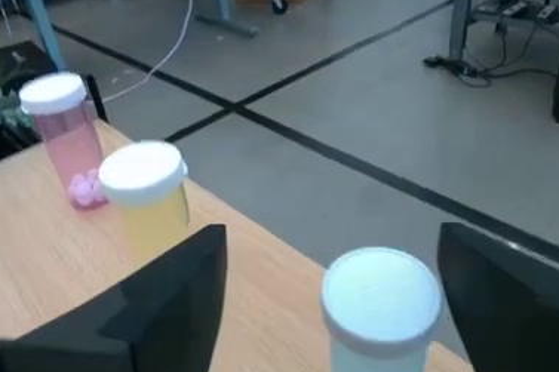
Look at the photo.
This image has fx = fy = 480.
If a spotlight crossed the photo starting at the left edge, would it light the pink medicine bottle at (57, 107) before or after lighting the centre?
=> before
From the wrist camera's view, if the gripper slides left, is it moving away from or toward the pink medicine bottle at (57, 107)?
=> toward
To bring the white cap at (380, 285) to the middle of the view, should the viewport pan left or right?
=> right
